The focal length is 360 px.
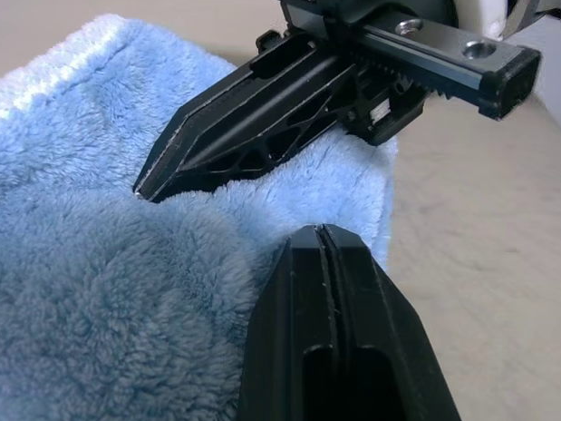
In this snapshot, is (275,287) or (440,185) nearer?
(275,287)

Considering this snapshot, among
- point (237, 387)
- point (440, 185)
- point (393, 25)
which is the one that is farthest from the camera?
point (440, 185)

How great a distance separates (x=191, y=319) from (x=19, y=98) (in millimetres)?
72

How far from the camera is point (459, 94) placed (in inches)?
3.33

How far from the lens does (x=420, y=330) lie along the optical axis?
0.064 m

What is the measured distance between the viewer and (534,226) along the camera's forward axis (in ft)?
0.417

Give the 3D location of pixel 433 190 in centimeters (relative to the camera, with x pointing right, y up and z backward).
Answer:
(5.8, 0.8, -13.4)

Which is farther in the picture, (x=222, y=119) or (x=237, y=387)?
(x=222, y=119)

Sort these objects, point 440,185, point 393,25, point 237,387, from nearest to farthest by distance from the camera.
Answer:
point 237,387 < point 393,25 < point 440,185

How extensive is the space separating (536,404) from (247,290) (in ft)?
0.247

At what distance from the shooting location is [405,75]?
0.308 ft

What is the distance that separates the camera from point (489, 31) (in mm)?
104

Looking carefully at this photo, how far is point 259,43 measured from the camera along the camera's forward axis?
127 mm

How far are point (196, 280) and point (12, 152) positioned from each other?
0.189ft

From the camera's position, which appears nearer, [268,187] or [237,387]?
[237,387]

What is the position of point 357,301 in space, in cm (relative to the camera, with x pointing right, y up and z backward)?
(1.4, -1.6, -6.4)

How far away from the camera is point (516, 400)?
0.085 metres

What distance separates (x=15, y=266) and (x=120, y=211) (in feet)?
0.080

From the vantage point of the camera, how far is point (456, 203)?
0.429 ft

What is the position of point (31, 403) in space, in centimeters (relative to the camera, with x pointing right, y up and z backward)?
(-4.3, -3.4, -6.2)

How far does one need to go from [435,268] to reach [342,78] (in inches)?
2.54

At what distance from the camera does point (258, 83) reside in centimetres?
10.7

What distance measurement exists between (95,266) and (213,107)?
0.054 m
